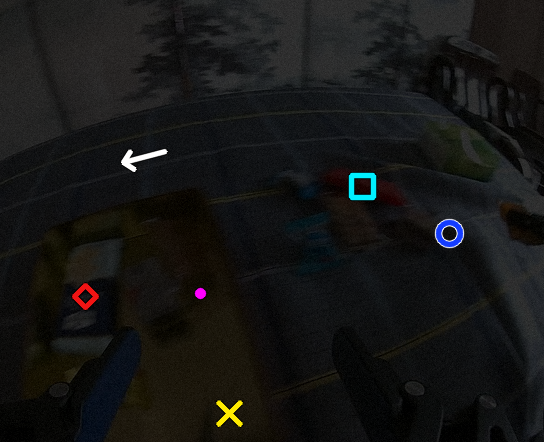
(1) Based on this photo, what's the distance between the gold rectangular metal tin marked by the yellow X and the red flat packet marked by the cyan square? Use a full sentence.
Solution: In the real scene, the gold rectangular metal tin marked by the yellow X and the red flat packet marked by the cyan square are separated by 27.0 cm, point to point.
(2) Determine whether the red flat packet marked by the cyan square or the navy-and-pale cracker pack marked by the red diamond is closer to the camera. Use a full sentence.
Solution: Checking the red flat packet marked by the cyan square against the navy-and-pale cracker pack marked by the red diamond, the one with less depth is the navy-and-pale cracker pack.
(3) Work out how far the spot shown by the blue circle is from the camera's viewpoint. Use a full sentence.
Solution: The scene depth at the spot shown by the blue circle is 31.6 cm.
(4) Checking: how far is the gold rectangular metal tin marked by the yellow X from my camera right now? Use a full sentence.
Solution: Seen from the camera, the gold rectangular metal tin marked by the yellow X lies at a depth of 17.5 cm.
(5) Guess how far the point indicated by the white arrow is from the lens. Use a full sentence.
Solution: The point indicated by the white arrow sits 39.3 cm from the camera.
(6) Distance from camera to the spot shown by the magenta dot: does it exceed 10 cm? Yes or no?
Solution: Yes
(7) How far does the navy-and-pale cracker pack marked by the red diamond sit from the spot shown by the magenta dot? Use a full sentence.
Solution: The real-world distance between the spot shown by the magenta dot and the navy-and-pale cracker pack marked by the red diamond is approximately 10.8 cm.
